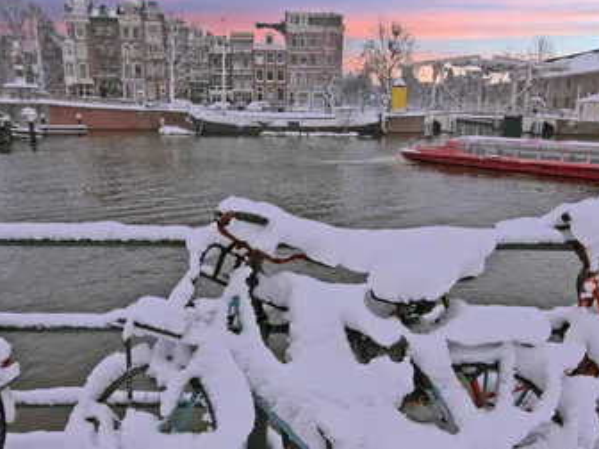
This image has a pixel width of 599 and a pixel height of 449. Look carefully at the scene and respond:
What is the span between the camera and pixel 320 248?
92.7 inches

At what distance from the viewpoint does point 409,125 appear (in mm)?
54728

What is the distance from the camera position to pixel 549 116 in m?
54.1

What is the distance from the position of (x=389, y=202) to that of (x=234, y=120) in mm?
33339

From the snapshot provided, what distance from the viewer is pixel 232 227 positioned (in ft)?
7.66

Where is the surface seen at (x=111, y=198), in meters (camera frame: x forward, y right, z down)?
(18.82, -6.32, -0.86)

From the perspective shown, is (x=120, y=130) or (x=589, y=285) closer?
(x=589, y=285)

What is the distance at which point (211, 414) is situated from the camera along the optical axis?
2.22m

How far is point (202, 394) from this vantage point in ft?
7.41

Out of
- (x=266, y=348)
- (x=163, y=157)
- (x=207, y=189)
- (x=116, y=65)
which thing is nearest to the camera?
(x=266, y=348)

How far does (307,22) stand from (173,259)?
202 feet

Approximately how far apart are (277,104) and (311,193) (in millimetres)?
46779

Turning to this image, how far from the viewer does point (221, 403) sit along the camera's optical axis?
7.21 feet

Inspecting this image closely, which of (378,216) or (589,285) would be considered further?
(378,216)

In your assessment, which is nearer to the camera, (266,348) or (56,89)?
(266,348)

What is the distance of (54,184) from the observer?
21.6 metres

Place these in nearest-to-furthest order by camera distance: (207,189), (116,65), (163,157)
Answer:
1. (207,189)
2. (163,157)
3. (116,65)

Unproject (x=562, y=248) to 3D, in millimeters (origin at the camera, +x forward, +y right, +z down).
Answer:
(2638, 1304, 119)

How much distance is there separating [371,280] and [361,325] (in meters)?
0.19

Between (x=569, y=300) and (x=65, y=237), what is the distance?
30.8 ft

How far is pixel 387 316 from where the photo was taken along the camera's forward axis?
2310 mm

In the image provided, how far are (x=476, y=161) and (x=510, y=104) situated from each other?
29840 mm

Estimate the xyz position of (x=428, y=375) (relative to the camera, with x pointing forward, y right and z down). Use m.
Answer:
(2.24, 0.54, 0.63)
